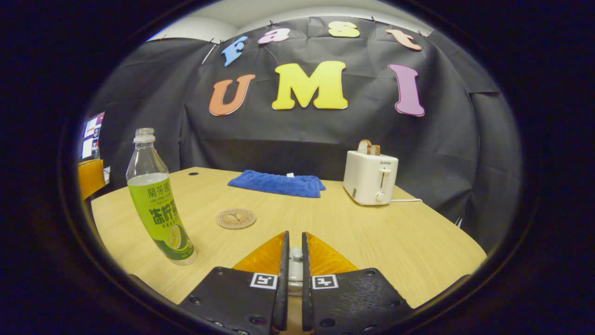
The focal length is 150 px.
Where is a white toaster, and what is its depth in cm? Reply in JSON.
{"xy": [370, 177], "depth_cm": 36.7}
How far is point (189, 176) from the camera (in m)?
0.570
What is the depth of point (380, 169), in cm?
35.1
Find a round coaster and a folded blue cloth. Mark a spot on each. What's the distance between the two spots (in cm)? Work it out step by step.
Round coaster: at (235, 218), depth ≈ 28.0 cm
Folded blue cloth: at (277, 183), depth ≈ 52.3 cm
Offset in the image plane ≈ 8.8 cm
Depth offset = 52.3 - 28.0 = 24.3 cm
Distance = sqrt(offset in the image plane^2 + depth offset^2) = sqrt(8.8^2 + 24.3^2) = 25.8 cm
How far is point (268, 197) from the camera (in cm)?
42.9
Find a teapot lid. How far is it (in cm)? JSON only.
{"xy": [295, 255], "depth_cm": 9.6}
